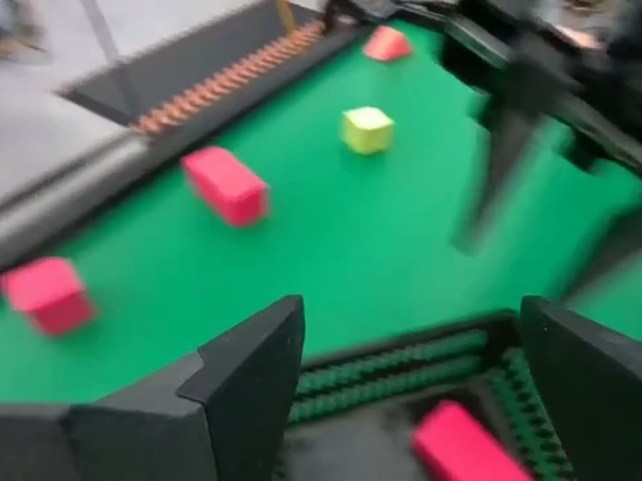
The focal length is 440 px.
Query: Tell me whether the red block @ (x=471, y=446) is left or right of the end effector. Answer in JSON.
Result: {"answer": "right"}
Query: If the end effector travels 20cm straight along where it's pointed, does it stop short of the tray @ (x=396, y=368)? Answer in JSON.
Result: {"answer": false}
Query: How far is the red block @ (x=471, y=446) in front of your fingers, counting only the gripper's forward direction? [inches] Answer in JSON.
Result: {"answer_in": 3.3}
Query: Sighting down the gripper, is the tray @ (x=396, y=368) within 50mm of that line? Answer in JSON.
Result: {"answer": false}
